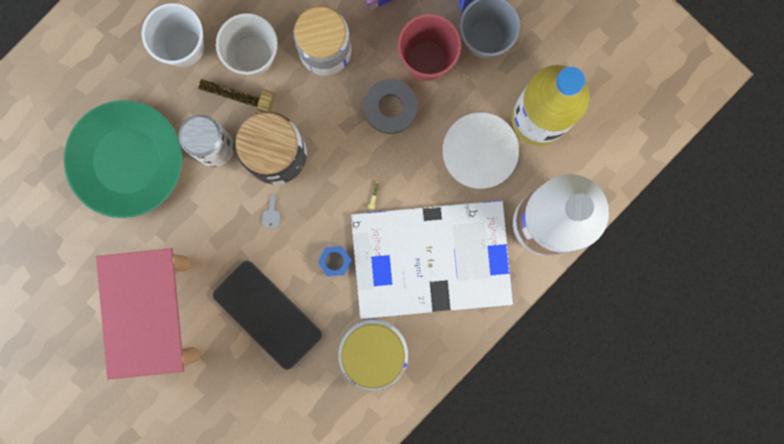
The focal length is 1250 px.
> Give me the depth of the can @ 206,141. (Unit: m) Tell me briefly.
Its depth is about 1.55 meters.
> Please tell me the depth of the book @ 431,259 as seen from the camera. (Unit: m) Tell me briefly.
Estimated at 1.67 meters.
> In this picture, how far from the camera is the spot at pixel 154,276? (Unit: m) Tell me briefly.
Maybe 1.54 meters.
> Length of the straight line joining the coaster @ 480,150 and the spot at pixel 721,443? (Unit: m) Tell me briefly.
About 1.14 meters, straight-line.
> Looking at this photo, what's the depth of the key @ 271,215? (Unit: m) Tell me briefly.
Approximately 1.68 meters.
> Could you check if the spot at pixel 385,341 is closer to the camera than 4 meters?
yes
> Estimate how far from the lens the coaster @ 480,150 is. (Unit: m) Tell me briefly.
Looks like 1.68 meters.
